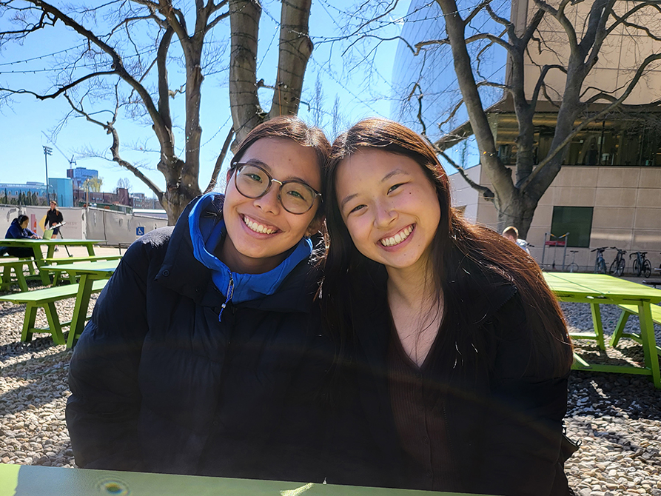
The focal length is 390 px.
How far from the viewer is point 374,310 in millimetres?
1571

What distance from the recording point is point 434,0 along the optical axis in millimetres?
5802

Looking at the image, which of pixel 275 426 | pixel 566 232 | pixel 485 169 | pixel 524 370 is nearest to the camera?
pixel 524 370

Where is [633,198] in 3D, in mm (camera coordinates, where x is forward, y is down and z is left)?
(15284, -1945, -11766)

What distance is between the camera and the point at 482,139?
6466 mm

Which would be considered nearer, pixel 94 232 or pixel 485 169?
pixel 485 169

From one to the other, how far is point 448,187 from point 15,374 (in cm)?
467

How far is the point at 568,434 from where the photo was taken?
3.18m

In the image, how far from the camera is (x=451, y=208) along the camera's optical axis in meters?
1.54

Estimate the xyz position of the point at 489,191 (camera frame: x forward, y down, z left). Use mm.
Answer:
(7212, -1039, -2918)

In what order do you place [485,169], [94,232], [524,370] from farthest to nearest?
[94,232], [485,169], [524,370]

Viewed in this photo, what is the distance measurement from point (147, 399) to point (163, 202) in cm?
724

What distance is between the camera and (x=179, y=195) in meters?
7.55

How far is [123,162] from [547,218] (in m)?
14.7

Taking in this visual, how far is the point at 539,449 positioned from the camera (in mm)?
1264

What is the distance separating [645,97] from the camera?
48.7 feet

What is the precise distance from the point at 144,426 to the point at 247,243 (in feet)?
2.54

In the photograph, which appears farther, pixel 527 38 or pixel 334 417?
pixel 527 38

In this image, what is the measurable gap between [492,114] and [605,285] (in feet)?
38.4

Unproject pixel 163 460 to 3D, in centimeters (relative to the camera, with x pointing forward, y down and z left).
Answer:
(143, 77, 60)

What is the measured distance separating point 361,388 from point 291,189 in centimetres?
81

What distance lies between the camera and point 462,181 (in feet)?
58.6

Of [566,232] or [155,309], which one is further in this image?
[566,232]
